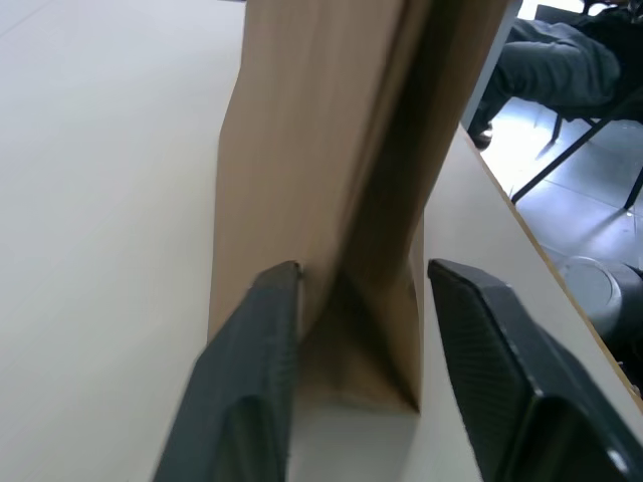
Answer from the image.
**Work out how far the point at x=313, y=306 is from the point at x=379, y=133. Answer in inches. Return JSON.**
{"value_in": 1.6}

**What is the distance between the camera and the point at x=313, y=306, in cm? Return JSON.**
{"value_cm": 8.9}

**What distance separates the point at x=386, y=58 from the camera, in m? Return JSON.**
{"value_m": 0.071}

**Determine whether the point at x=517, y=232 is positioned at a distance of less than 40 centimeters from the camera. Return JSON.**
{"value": true}

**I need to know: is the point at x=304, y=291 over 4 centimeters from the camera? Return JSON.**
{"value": true}

